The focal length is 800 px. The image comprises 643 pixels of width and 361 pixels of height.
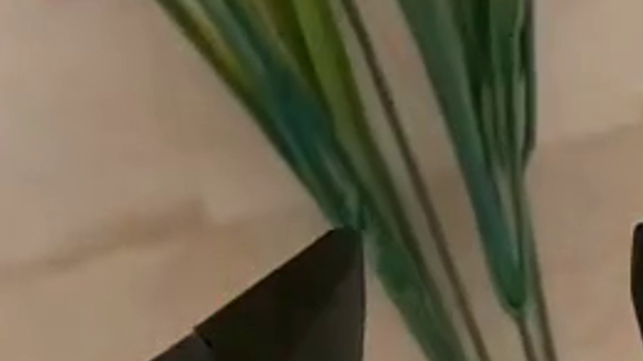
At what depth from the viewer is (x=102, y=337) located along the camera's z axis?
163mm

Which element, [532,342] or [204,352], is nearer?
[204,352]

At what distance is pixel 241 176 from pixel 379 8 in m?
0.041

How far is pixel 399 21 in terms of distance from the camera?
0.479ft

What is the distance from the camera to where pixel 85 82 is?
14.8cm

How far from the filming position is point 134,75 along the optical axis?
0.148 meters

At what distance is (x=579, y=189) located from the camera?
0.525 ft

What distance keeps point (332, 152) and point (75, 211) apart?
4.9 cm

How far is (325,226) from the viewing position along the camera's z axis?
15.9 centimetres

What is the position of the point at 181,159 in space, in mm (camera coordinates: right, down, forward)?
(-25, -4, 153)

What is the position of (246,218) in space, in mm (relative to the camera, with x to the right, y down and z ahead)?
(-14, 7, 157)

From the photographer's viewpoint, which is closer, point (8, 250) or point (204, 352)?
point (204, 352)

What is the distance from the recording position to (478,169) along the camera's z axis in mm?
156

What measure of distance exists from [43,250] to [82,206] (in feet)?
0.038

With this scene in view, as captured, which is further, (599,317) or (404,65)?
(599,317)

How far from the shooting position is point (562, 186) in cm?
15.9

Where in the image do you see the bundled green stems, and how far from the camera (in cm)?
[493, 213], 16.0 cm

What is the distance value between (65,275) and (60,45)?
0.044m
